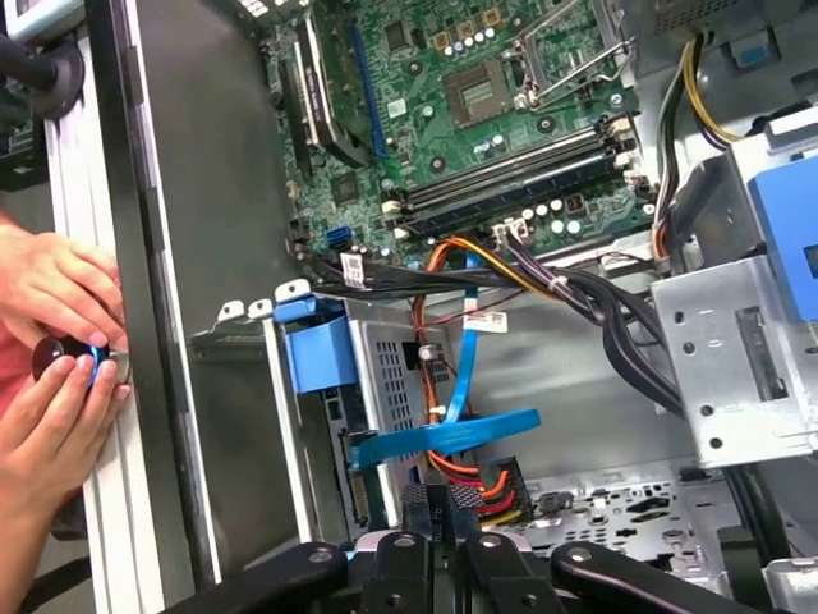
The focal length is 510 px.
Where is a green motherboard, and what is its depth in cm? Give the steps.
Pixel: (432, 122)
Endpoints: (283, 141), (636, 105)
Apparent size = √((636 − 283)² + (141 − 105)²) = 355 px
Real size ≈ 25.7 cm
Depth = focal length × real size ÷ apparent size = 510 × 25.7 ÷ 355 = 36.9 cm
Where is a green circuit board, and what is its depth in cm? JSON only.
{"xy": [444, 82], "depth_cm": 35.3}
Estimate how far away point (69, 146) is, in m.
0.521
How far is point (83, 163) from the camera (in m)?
0.512
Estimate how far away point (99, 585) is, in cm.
46.9
